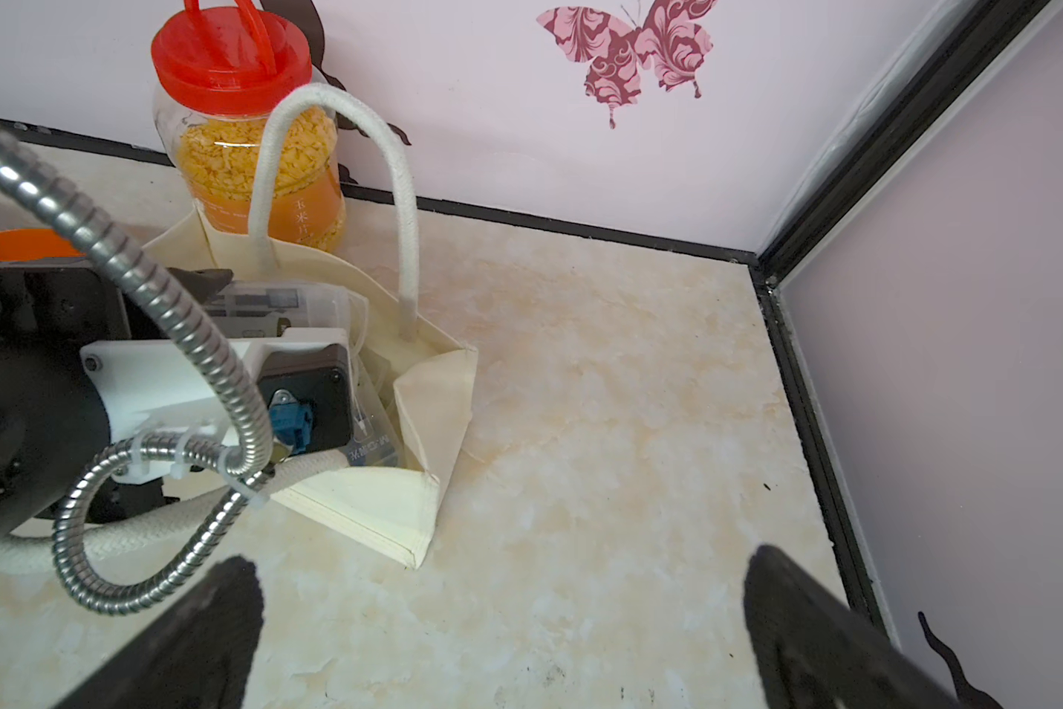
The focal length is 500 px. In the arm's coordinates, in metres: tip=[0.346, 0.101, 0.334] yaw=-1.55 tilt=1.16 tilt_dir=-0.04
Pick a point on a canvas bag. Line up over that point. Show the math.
Canvas bag: at (379, 505)
Where the gripper would land: (433, 699)
Offset right in the image ≈ -0.049 m
Offset up in the image ≈ 0.093 m
Image right, in the arm's axes = (cos(yaw), sin(yaw)) = (cos(-1.55), sin(-1.55)) = (0.021, -1.000)
Image up, in the arm's axes = (-sin(yaw), cos(yaw)) = (1.000, 0.021)
Move = offset right · image right + offset up · image up = -0.049 · (0.021, -1.000) + 0.093 · (1.000, 0.021) = (0.092, 0.051) m
Goal = tip + move = (0.346, 0.101) + (0.092, 0.051) = (0.438, 0.152) m
Length of the move = √(0.092² + 0.051²) = 0.105 m
Lined up to begin with (within 0.02 m)? 0.105 ≥ 0.02, so no
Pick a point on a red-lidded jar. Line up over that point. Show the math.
Red-lidded jar: at (230, 56)
Where the gripper would land: (433, 699)
Offset right in the image ≈ -0.190 m
Offset up in the image ≈ 0.334 m
Image right, in the arm's axes = (cos(yaw), sin(yaw)) = (cos(-1.55), sin(-1.55)) = (0.021, -1.000)
Image up, in the arm's axes = (-sin(yaw), cos(yaw)) = (1.000, 0.021)
Move = offset right · image right + offset up · image up = -0.190 · (0.021, -1.000) + 0.334 · (1.000, 0.021) = (0.330, 0.197) m
Goal = tip + move = (0.346, 0.101) + (0.330, 0.197) = (0.676, 0.298) m
Length of the move = √(0.330² + 0.197²) = 0.384 m
Lined up to begin with (within 0.02 m)? 0.384 ≥ 0.02, so no
